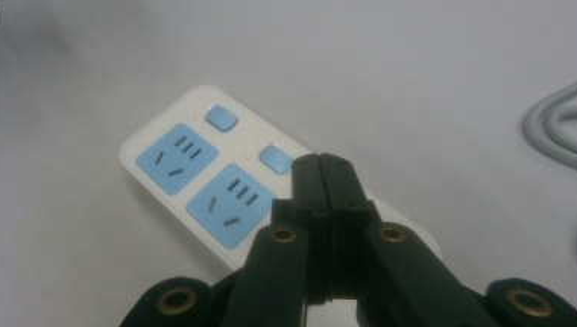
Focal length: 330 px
Tell me the distance from the viewpoint to pixel (568, 207).
18.8 cm.

Please estimate how far pixel (217, 34) lies from pixel (538, 61).
24.7 cm.

How far into the scene is pixel (477, 257), counting from the camera?
17.6 cm.

Pixel (568, 107) and pixel (163, 3): which one is nearer to the camera?
Pixel (568, 107).

Please estimate how far pixel (568, 207) lies from pixel (227, 213).
19.2 cm.

Tell me how far into the scene pixel (538, 61) sits, measured from the camera.
24.3 cm.

Give the 3D distance separating pixel (477, 257) and pixel (163, 3).
30.7 cm.

Check whether pixel (227, 213) lies at a greater depth than pixel (217, 34). Answer yes or no.
No.

